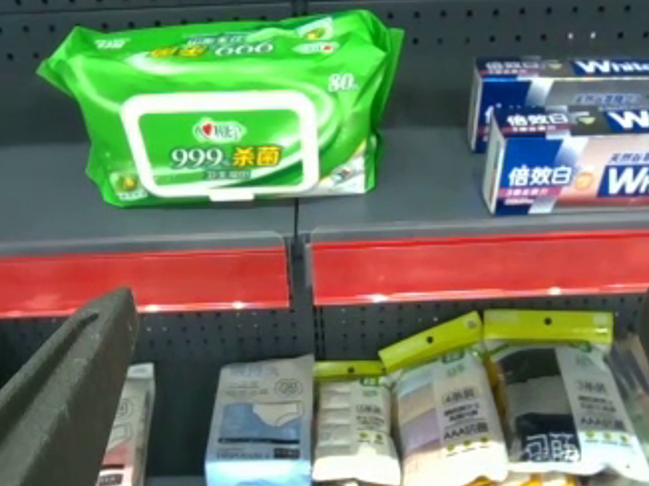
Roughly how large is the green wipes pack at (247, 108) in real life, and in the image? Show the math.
Physical size ≈ 18.4 cm
Opposite edges: (85, 119), (385, 100)
Size in the image = sqrt((385 - 85)^2 + (119 - 100)^2) = 301 px
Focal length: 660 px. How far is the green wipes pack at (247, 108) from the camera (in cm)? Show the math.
Depth = focal length * physical size / size in the image = 660 * 18.4 / 301 = 40.3 cm
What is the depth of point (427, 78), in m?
0.599
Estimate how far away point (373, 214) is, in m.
0.432
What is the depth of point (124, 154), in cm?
41.7
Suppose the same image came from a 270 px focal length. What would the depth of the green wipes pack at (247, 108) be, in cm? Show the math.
Depth = focal length * physical size / size in the image = 270 * 18.4 / 301 = 16.5 cm
